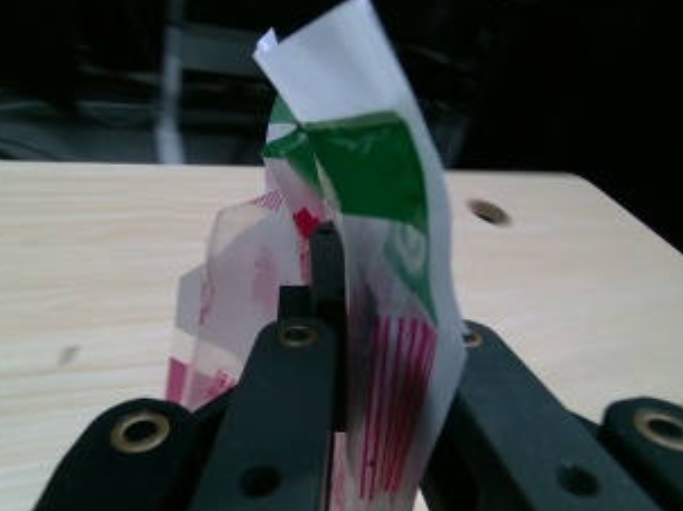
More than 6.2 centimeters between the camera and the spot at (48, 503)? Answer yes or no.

No

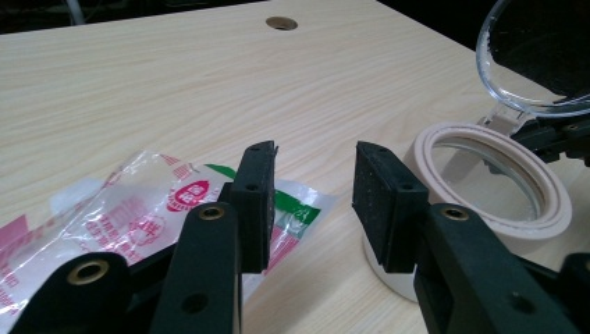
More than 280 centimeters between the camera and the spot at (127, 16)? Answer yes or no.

No

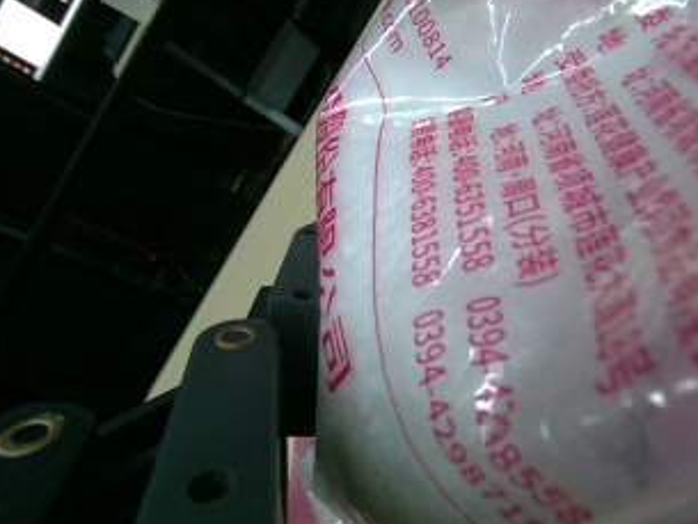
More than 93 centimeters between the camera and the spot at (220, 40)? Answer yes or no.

Yes

